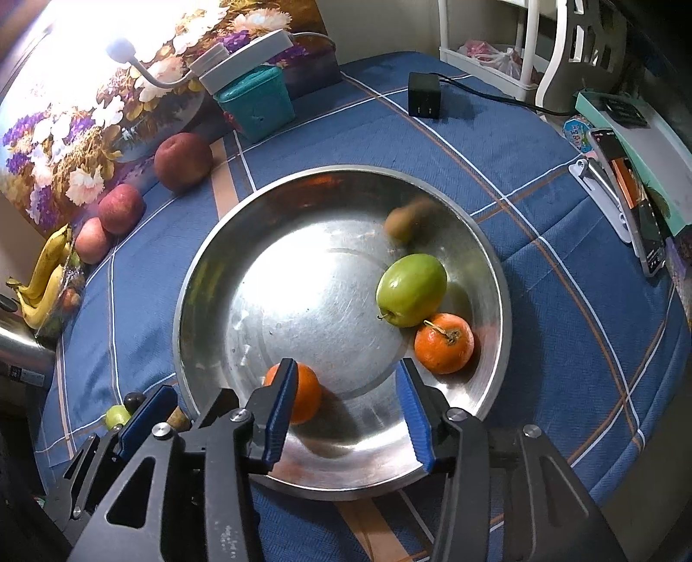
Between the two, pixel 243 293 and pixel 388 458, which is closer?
pixel 388 458

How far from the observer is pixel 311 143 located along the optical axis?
26.1 centimetres

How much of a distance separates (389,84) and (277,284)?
33.5 centimetres

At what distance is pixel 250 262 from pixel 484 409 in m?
0.204

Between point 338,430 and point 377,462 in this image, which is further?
point 338,430

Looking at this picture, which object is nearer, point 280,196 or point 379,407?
point 379,407

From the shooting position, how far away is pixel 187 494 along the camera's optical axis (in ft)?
0.173

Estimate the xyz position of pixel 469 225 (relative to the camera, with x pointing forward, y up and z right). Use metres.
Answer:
(0.158, 0.048, 0.083)

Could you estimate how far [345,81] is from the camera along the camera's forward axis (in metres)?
0.313

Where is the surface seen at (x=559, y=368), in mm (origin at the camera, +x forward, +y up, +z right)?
(142, -52, 156)

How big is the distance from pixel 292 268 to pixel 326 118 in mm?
211

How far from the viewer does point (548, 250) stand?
0.566 feet

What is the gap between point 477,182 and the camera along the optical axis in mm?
207

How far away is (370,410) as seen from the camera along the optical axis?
0.162m

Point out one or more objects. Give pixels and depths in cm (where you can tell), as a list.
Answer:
- green apple (411, 288): 14.7 cm
- phone (649, 225)
- blurred kiwi (400, 223): 19.4 cm
- steel bowl (190, 277): 18.6 cm

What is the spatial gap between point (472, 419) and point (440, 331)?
7.3 cm

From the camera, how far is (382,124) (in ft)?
0.838

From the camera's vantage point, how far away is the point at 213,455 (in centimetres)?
5.7
